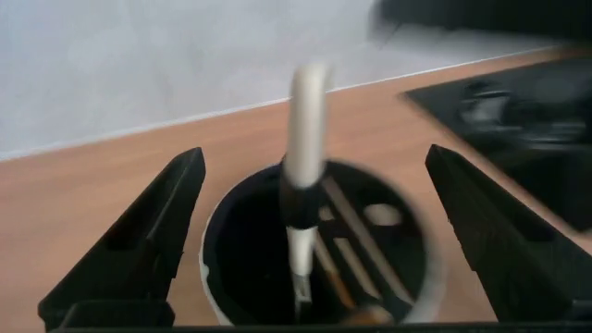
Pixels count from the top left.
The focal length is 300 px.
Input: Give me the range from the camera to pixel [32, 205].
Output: 470 millimeters
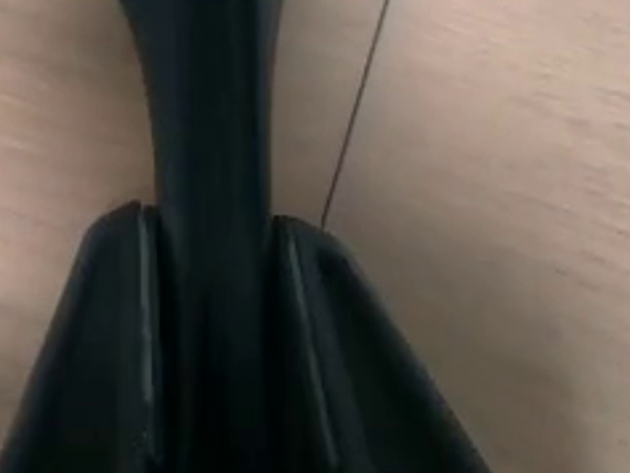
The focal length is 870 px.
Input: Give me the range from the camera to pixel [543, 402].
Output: 162 millimeters
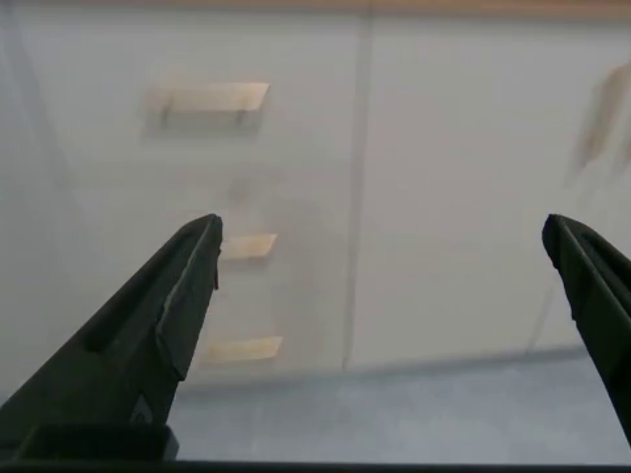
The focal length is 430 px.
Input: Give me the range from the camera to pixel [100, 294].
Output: 722 millimeters
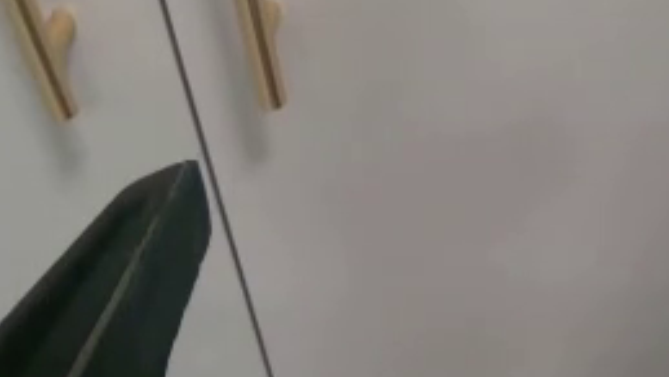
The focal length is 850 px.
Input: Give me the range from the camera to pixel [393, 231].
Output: 380 millimeters
